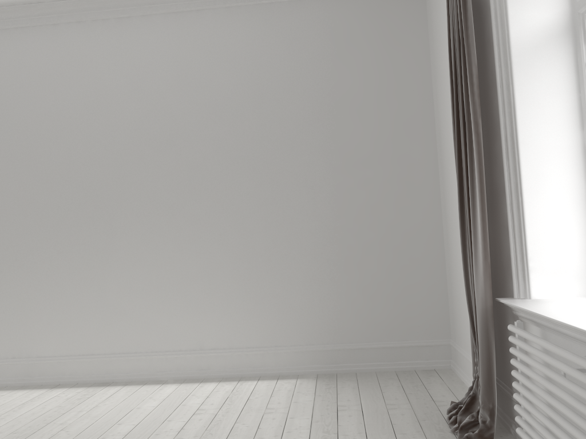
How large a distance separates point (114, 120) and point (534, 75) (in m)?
3.07

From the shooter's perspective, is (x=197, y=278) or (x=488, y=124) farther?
(x=197, y=278)

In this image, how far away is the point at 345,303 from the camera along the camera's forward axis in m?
3.84

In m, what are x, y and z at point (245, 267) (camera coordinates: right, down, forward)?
(-0.37, 0.37, 3.91)

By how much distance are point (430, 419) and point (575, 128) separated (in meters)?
1.64

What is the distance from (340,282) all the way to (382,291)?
320 mm

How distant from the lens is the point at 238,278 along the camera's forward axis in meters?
3.91

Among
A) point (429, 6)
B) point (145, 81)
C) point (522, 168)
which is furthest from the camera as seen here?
point (145, 81)

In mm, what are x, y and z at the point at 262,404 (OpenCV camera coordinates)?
(-187, 1153, 3151)

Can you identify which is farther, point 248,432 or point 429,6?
point 429,6

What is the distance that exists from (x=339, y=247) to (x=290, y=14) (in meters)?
1.86

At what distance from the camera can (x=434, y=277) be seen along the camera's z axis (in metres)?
3.79

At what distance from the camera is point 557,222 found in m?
2.25

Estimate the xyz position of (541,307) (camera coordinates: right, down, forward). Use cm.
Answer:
(98, 35, 201)

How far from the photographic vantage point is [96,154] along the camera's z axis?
13.3 ft

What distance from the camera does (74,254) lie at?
159 inches

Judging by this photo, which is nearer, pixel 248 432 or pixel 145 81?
pixel 248 432

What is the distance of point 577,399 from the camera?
158 cm

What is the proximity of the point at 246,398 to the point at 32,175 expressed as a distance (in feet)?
8.11

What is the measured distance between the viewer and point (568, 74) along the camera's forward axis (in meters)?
2.28

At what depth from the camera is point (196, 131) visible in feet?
13.1

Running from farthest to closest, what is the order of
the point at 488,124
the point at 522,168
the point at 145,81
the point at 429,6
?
1. the point at 145,81
2. the point at 429,6
3. the point at 488,124
4. the point at 522,168

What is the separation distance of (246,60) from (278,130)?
2.00 ft
